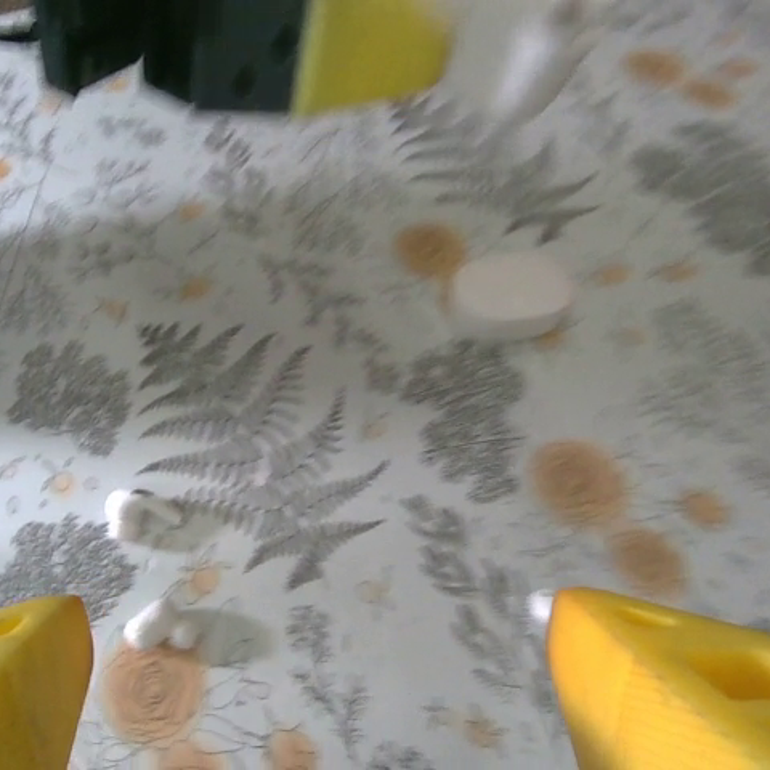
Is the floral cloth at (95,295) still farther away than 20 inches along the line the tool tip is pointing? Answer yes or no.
No
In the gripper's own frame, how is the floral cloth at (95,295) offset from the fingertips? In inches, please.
Left by 4.6 inches, then down by 1.1 inches, then forward by 10.1 inches
